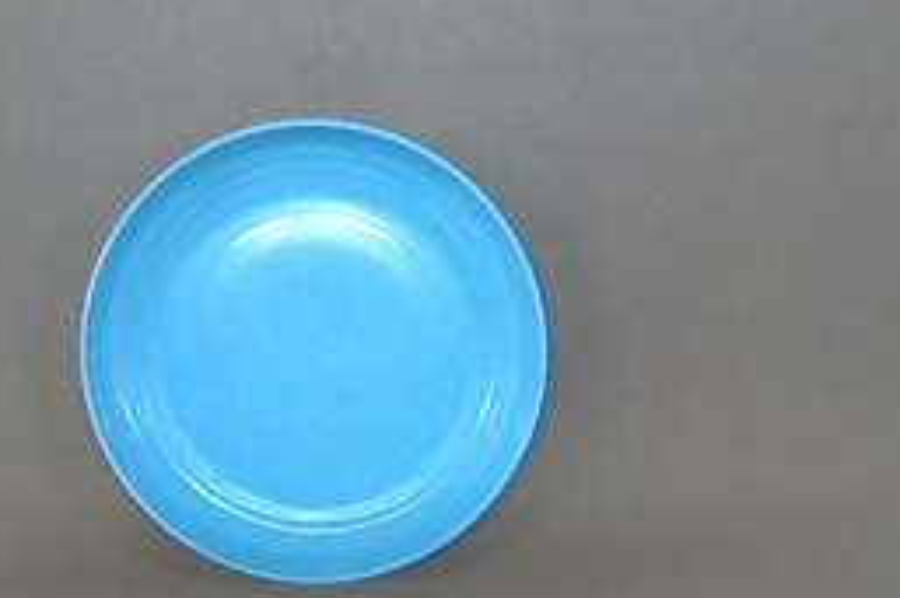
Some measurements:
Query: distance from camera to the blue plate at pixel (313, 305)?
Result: 59.0 centimeters.
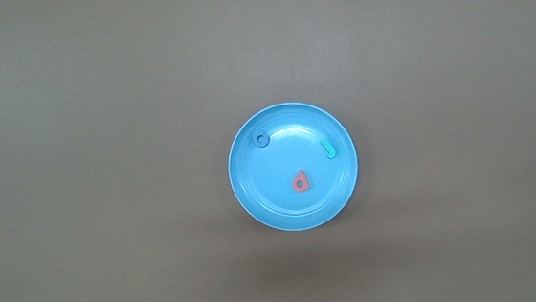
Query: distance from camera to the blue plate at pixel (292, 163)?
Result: 58.5 centimeters.
